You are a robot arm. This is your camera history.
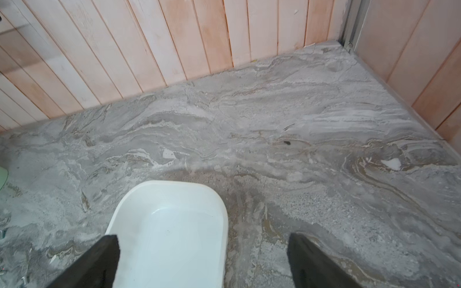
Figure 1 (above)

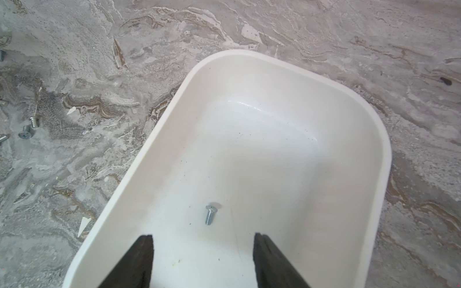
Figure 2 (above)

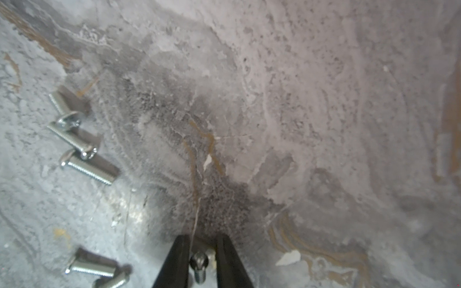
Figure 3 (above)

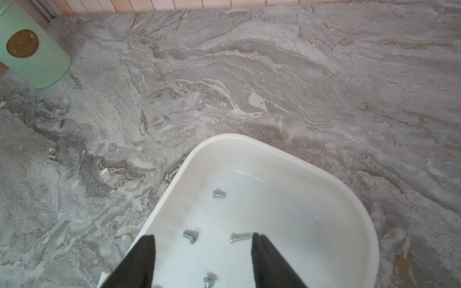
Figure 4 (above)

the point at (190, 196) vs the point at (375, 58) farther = The point at (375, 58).
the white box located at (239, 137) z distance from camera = 0.205 m.
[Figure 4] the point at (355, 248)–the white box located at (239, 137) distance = 0.127 m.
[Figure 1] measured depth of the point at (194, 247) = 0.290 m.
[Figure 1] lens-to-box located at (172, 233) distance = 0.303 m.
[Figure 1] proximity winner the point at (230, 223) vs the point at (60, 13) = The point at (230, 223).
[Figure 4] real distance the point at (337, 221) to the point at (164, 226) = 0.172 m.
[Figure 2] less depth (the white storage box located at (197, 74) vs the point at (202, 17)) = The white storage box located at (197, 74).
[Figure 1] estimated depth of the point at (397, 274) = 0.251 m.
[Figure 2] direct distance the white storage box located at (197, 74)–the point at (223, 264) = 0.165 m.
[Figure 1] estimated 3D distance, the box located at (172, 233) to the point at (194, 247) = 0.041 m.
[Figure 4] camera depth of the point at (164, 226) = 0.205 m.
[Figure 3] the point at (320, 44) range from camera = 0.089 m.
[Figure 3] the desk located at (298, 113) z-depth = 0.093 m.
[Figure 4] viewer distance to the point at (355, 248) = 0.175 m.
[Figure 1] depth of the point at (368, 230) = 0.278 m.
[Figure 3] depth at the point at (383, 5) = 0.090 m.
